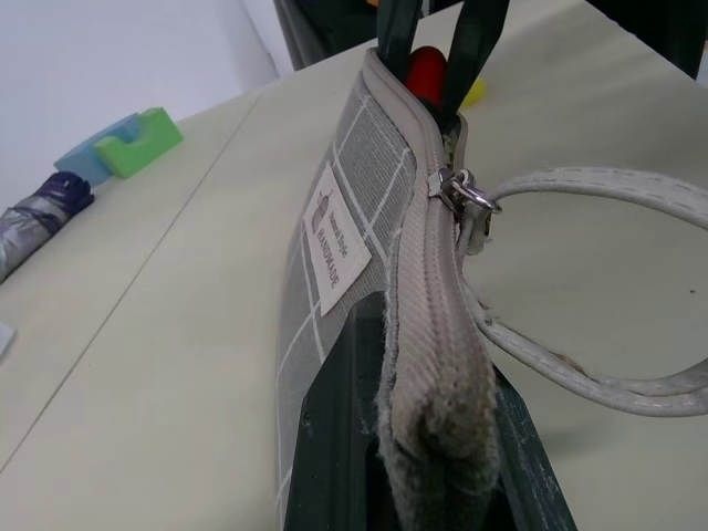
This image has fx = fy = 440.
<question>Is pixel (39, 403) nearer the camera than the small white label @ (332, 246), or is it the reverse? Tell me briefly.</question>
<answer>That's the small white label @ (332, 246).</answer>
